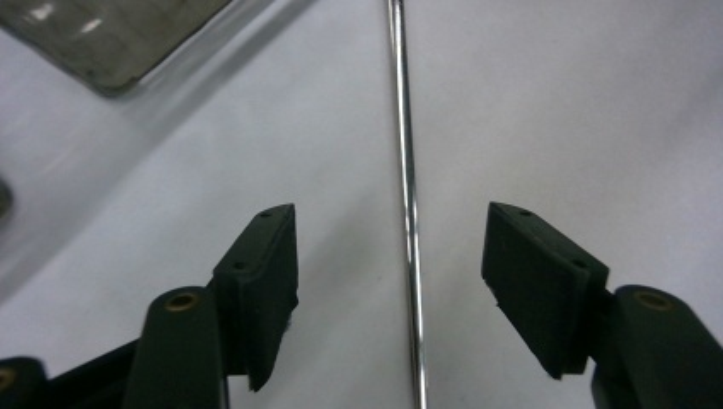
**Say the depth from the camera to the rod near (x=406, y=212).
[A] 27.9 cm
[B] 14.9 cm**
[B] 14.9 cm

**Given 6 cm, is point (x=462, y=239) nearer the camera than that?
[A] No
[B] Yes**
[A] No

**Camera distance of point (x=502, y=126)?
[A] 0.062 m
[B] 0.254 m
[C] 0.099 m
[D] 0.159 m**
[D] 0.159 m

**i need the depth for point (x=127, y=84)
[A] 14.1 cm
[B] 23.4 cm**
[A] 14.1 cm

